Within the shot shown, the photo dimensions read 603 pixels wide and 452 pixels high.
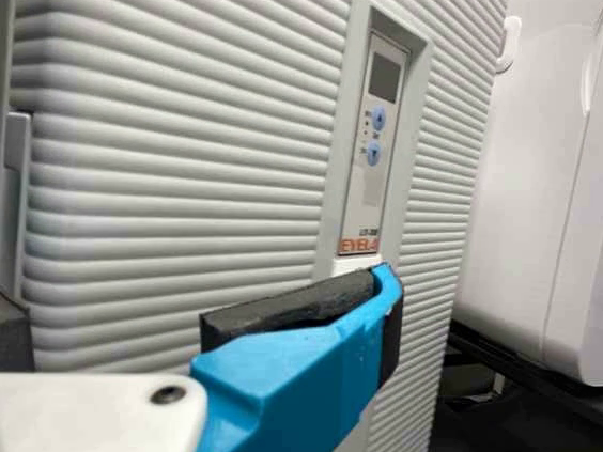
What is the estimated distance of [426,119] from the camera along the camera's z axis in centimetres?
31.6

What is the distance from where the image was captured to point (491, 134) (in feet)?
1.60

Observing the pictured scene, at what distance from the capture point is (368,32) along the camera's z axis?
0.816ft

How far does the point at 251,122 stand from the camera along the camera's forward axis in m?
0.20

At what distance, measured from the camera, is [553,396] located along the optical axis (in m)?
0.42

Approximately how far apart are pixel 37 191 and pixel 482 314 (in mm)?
429

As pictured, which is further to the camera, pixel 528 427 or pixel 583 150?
pixel 528 427

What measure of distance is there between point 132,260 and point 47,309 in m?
0.03

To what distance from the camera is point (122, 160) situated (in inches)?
6.45

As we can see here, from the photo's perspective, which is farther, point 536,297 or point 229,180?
point 536,297

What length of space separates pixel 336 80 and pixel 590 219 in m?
0.27

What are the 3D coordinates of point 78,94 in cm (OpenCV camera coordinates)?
(-6.9, -4.1, 15.1)

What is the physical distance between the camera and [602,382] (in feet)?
1.32

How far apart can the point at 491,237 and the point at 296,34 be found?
0.34m

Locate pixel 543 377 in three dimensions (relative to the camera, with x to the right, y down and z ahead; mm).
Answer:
(219, 137, 434)

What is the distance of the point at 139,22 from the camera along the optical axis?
6.27 inches

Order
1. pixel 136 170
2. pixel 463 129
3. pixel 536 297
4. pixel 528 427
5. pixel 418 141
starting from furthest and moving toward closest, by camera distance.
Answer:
pixel 528 427 > pixel 536 297 > pixel 463 129 > pixel 418 141 > pixel 136 170

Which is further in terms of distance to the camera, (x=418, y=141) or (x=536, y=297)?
(x=536, y=297)

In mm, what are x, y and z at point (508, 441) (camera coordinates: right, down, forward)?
(249, 260, 580)

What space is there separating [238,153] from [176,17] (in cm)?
5.5

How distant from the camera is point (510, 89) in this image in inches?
18.58

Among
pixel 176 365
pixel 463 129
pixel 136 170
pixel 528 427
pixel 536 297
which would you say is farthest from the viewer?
pixel 528 427

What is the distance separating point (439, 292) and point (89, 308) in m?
0.28
